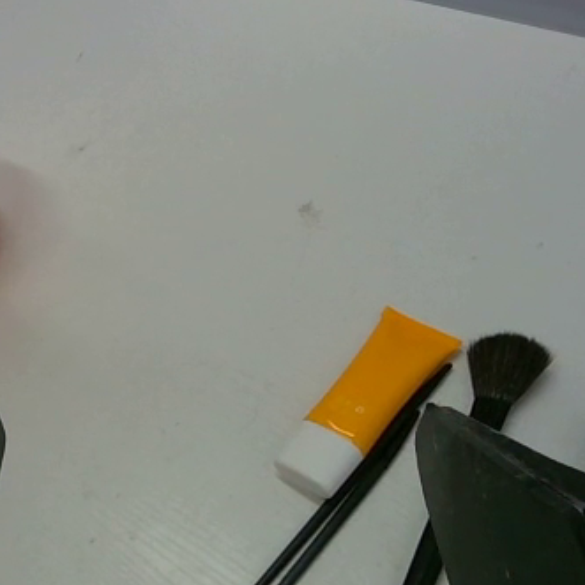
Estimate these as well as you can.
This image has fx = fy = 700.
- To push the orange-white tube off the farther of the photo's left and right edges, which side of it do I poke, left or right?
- right
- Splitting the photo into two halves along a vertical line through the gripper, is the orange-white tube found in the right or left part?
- right
